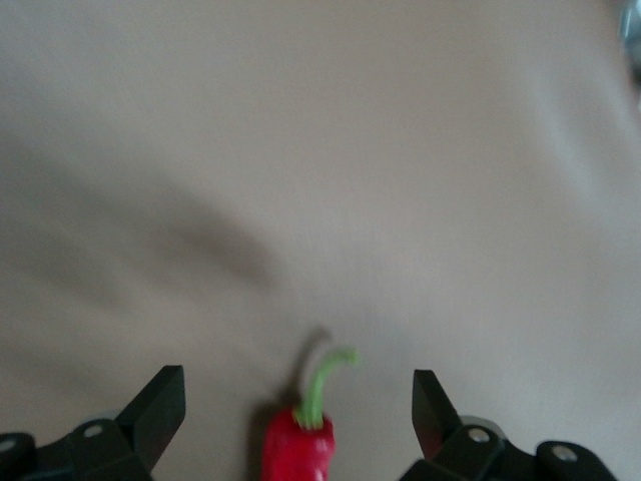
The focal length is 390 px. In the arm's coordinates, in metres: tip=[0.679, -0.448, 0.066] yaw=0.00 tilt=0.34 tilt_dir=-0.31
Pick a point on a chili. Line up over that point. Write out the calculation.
Chili: pixel (298, 449)
Going straight down, the gripper lands at: (269, 332)
Gap right in the image ≈ 0.008 m
Gap up in the image ≈ -0.058 m
Image right, in the arm's axes = (cos(yaw), sin(yaw)) = (cos(0.00), sin(0.00)) = (1.000, 0.000)
Image up, in the arm's axes = (-sin(yaw), cos(yaw)) = (0.000, 1.000)
Move = gap right × image right + gap up × image up = 0.008 × (1.000, 0.000) + (-0.058) × (0.000, 1.000) = (0.008, -0.058) m
Goal = tip + move = (0.679, -0.448) + (0.008, -0.058) = (0.687, -0.506) m
Distance to move = √(0.008² + (-0.058)²) = 0.059 m
Lined up already (within 0.02 m)? 0.059 ≥ 0.02, so no
